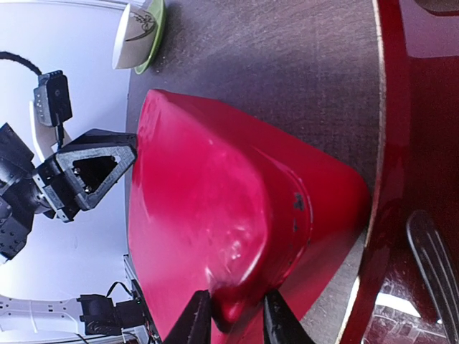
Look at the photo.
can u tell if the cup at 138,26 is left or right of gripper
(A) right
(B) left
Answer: B
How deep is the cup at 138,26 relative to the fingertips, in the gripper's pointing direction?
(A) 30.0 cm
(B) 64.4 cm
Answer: A
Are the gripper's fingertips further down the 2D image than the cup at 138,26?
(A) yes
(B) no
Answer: A
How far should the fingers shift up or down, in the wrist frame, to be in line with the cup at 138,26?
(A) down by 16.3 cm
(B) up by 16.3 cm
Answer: B
